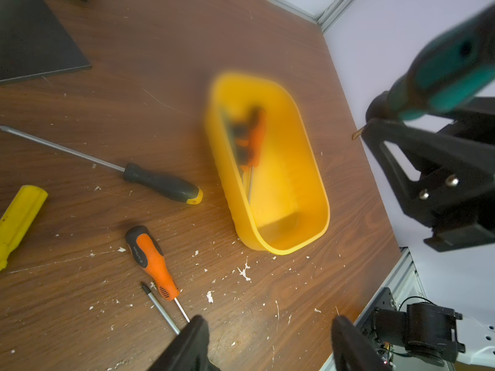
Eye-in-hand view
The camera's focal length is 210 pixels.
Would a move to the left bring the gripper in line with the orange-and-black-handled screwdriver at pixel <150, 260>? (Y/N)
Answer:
Y
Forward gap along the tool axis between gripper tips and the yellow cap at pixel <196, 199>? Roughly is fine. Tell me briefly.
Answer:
Approximately 17cm.
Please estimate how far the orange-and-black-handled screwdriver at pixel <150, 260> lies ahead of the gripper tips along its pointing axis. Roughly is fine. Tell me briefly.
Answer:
11cm more.
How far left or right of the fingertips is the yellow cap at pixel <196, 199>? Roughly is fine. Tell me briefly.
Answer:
Close to 9cm to the left.
